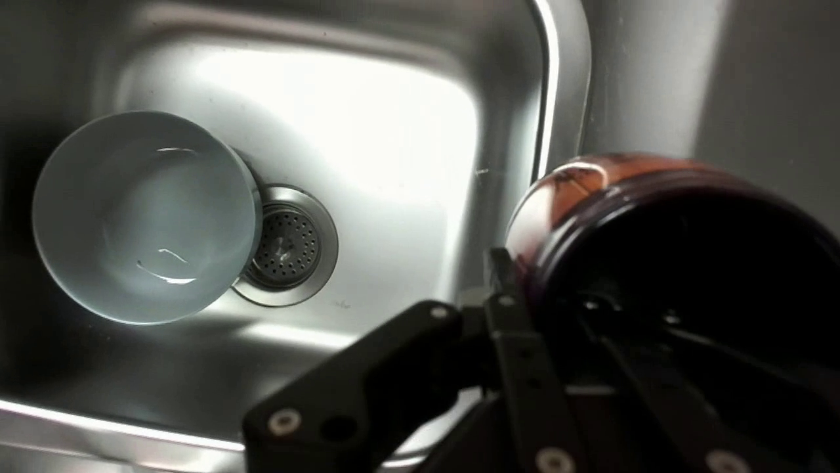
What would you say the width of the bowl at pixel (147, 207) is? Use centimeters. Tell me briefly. For the bowl at pixel (147, 207), the width is 18.2 centimeters.
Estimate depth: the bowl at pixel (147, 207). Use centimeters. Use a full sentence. Looking through the camera, the bowl at pixel (147, 207) is about 47.0 centimeters away.
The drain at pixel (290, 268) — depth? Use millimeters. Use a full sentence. From the lens, the drain at pixel (290, 268) is about 478 millimeters away.
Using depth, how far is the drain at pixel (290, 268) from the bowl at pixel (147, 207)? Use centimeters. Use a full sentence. The real-world distance between the drain at pixel (290, 268) and the bowl at pixel (147, 207) is approximately 15.0 centimeters.
